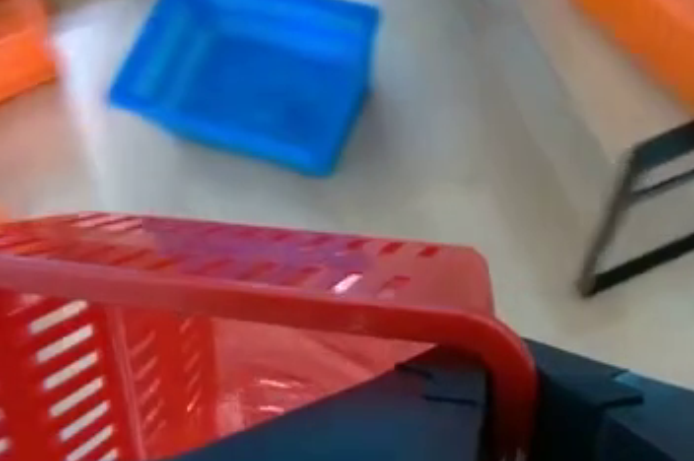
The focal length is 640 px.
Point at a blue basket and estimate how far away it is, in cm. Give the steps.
Location: (249, 64)
Opposite edges: (141, 33), (363, 97)
Span in pixels = √((363 − 141)² + (97 − 33)²) = 231 px
True span ≈ 15.6 cm
Depth = focal length × true span / span in pixels = 640 × 15.6 / 231 = 43.2 cm
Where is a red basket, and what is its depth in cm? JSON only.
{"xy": [95, 337], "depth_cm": 15.8}
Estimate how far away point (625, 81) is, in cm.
27.7
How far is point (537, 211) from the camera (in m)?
0.42
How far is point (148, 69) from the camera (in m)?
0.43
